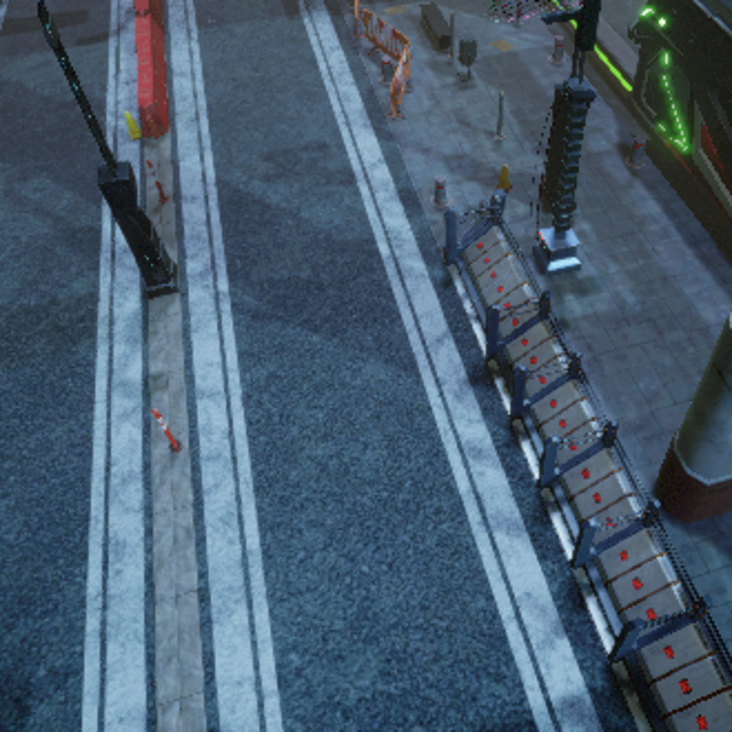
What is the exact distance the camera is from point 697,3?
11.4 metres

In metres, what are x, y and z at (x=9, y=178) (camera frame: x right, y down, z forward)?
(-7.33, -3.99, 15.72)

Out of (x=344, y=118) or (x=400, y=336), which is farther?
(x=344, y=118)

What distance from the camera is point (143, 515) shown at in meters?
10.5

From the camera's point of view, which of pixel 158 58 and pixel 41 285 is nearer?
pixel 41 285

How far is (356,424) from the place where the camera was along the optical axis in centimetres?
1100

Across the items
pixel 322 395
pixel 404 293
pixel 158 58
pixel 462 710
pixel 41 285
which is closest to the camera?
pixel 462 710

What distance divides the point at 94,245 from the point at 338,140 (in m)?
5.41

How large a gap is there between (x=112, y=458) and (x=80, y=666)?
293 cm

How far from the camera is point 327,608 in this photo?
30.7 ft

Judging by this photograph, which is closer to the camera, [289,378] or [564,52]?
[289,378]

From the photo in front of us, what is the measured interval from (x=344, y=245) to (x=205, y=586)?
258 inches

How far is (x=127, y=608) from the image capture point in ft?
31.9

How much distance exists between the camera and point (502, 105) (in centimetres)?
1442

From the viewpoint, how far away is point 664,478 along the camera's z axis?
922 cm

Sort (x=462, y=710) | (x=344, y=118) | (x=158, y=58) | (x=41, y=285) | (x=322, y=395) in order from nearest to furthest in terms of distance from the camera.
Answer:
(x=462, y=710) → (x=322, y=395) → (x=41, y=285) → (x=344, y=118) → (x=158, y=58)

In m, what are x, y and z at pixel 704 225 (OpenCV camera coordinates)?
(7.11, -2.97, 13.95)

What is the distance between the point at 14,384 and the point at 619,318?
999 centimetres

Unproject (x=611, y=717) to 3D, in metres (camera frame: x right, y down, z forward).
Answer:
(2.87, 4.04, 8.16)

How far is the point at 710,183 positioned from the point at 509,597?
29.2 ft

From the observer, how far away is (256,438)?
11.1 meters

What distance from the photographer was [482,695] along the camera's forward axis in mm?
8496

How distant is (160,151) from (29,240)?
130 inches
